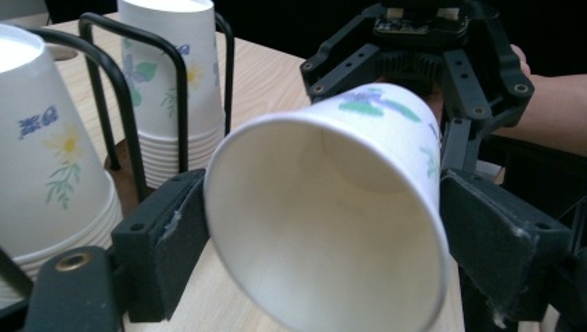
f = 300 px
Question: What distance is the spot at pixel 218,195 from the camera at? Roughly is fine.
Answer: 0.09 metres

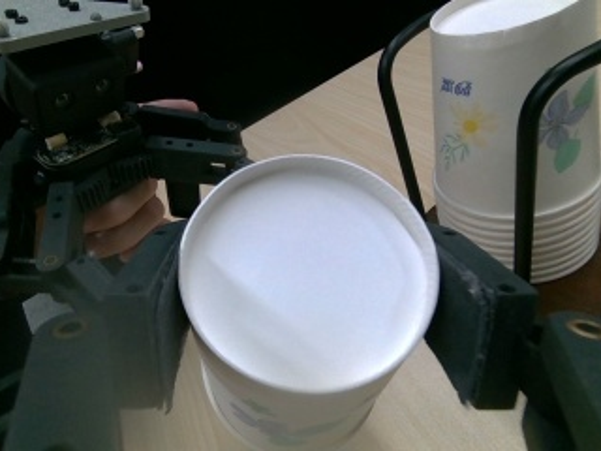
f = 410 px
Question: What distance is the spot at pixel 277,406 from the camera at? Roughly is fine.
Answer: 0.08 metres

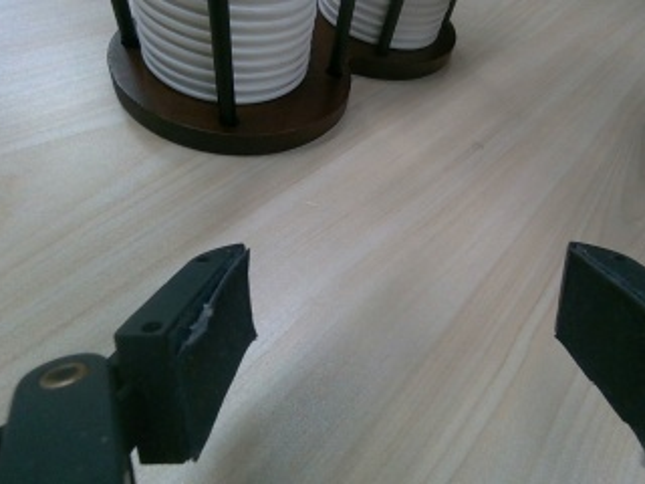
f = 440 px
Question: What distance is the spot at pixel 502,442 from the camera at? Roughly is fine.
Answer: 0.13 metres

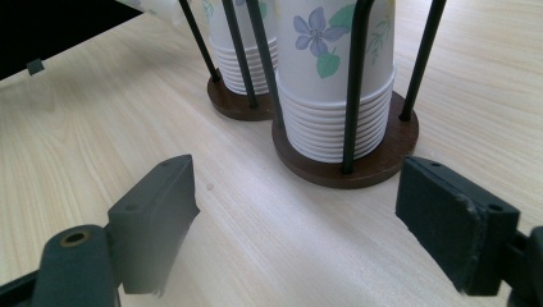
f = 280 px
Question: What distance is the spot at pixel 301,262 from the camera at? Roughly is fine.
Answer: 0.16 metres

